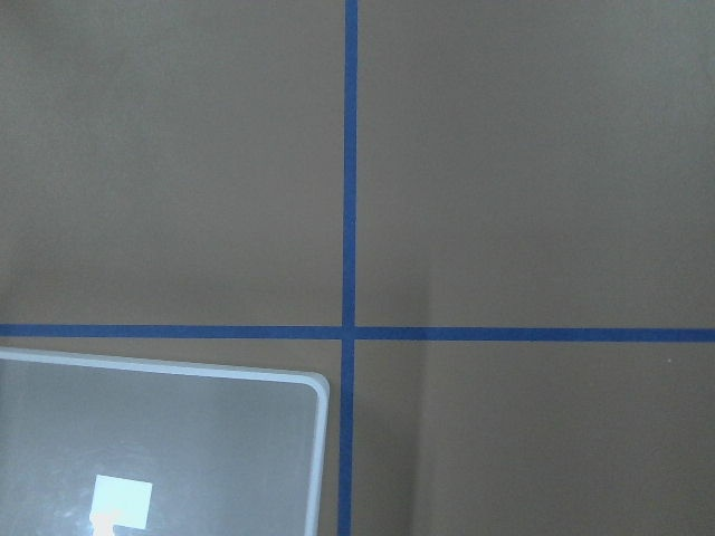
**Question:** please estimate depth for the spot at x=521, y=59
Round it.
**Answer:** About 41 cm.

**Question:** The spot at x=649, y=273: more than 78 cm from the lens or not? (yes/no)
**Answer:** No

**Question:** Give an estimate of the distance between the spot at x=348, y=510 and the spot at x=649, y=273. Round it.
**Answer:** Just about 29 cm.

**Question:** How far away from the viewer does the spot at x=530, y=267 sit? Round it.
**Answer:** Maybe 40 cm.

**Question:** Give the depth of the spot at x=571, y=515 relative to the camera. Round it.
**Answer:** 38 cm from the camera.

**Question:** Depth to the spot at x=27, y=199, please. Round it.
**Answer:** About 43 cm from the camera.

